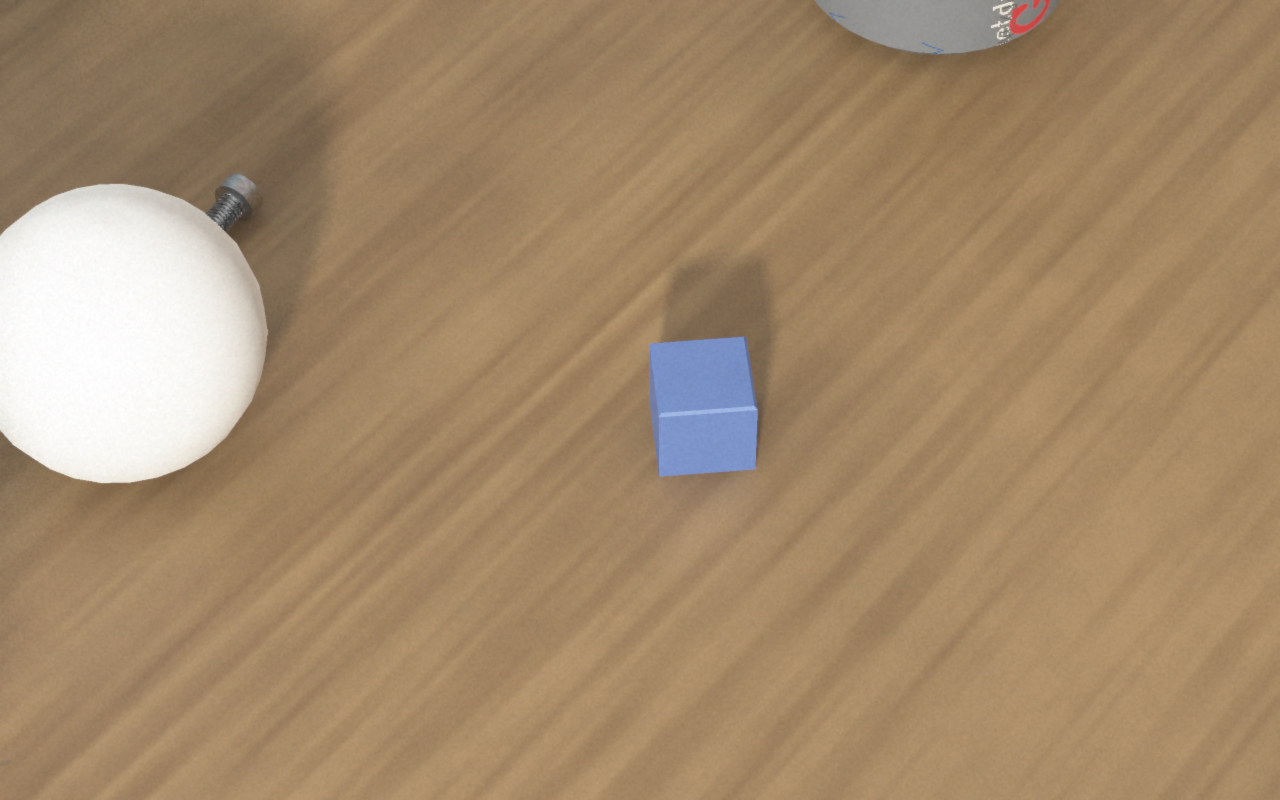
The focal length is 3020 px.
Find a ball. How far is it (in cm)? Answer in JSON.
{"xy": [124, 333], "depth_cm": 54.7}
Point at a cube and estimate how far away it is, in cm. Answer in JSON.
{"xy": [703, 406], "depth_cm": 57.4}
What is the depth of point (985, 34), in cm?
65.4
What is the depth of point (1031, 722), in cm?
55.0
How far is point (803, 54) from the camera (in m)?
0.666
